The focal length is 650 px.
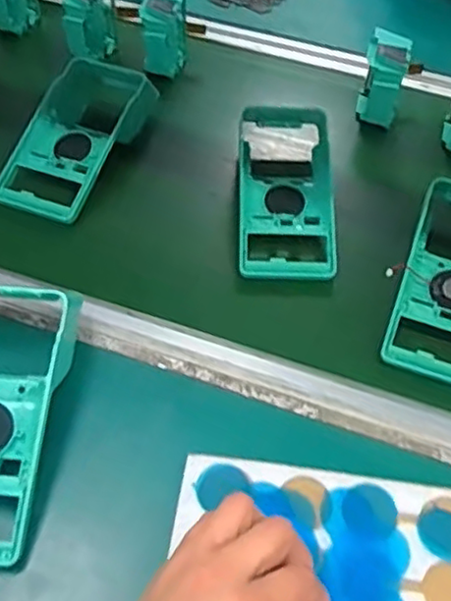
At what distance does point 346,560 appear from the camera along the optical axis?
377 millimetres

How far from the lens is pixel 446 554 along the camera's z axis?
381 mm

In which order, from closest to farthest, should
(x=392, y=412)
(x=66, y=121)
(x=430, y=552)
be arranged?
(x=430, y=552)
(x=392, y=412)
(x=66, y=121)

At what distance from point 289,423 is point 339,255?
0.15 meters

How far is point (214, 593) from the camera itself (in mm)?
279

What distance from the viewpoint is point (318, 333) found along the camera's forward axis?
1.768ft

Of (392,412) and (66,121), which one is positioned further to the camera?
(66,121)

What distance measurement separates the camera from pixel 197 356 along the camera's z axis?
0.48 metres

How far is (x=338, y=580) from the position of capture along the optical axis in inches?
14.56

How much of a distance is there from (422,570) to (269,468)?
0.353ft

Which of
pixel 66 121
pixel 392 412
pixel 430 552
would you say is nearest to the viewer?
pixel 430 552

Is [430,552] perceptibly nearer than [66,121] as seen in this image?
Yes

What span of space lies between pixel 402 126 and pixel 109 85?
12.29 inches

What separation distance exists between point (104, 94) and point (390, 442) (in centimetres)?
46.7

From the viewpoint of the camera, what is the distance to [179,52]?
73.1 cm

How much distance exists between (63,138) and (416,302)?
14.15 inches

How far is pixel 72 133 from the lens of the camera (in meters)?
0.62

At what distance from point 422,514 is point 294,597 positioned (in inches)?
5.58

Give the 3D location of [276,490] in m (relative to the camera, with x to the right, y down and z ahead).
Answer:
(0.033, 0.119, 0.403)

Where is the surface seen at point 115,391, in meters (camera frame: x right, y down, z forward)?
(-0.079, 0.066, 0.473)

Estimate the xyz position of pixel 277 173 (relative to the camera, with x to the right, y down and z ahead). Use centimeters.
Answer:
(5.2, -12.4, 62.8)

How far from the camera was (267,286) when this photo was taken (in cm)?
54.5
